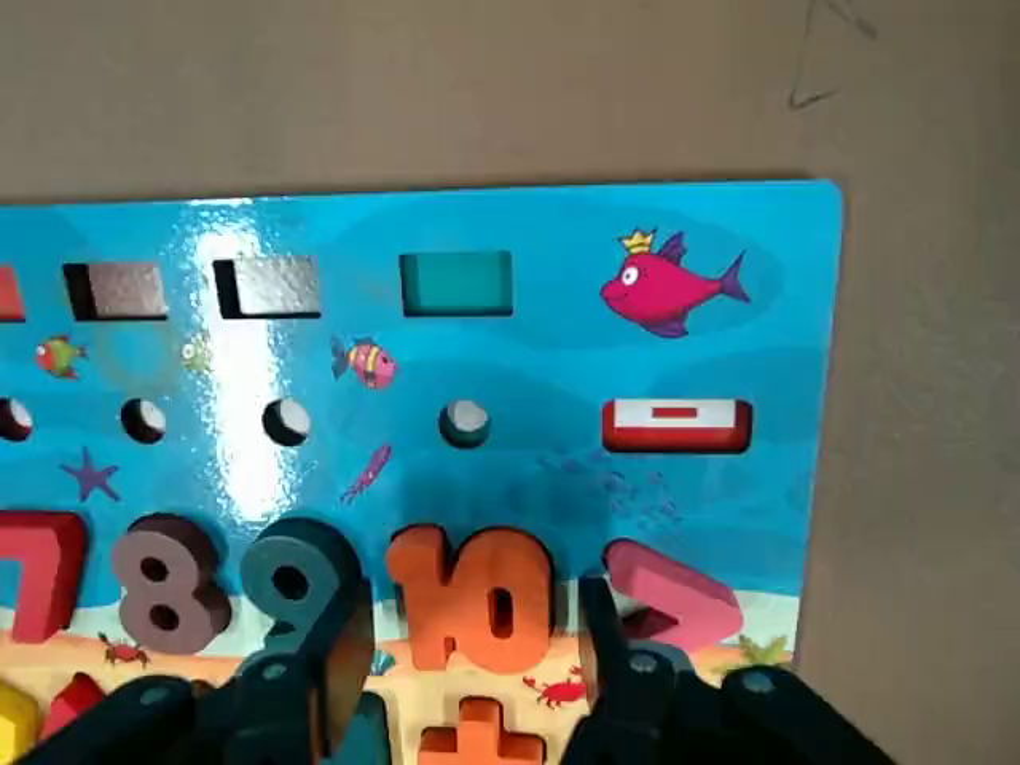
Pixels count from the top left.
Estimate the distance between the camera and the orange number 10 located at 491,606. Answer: 15.3 cm.
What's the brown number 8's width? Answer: 2.4 cm.
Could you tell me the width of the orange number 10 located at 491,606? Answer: 3.6 cm.
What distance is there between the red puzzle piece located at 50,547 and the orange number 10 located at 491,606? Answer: 11.8 cm.
